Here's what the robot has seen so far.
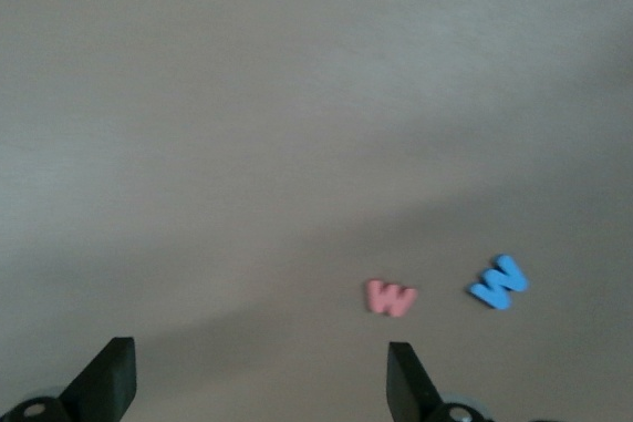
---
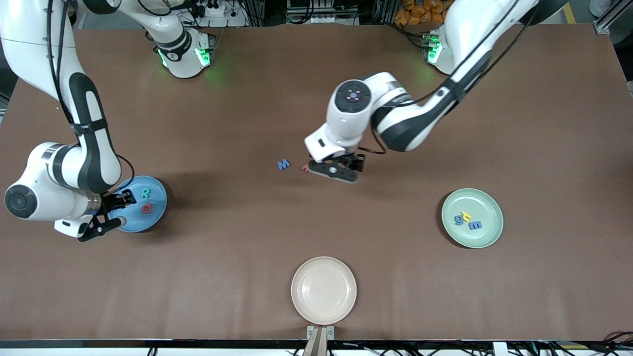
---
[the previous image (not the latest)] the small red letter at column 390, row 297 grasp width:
3.6 cm.
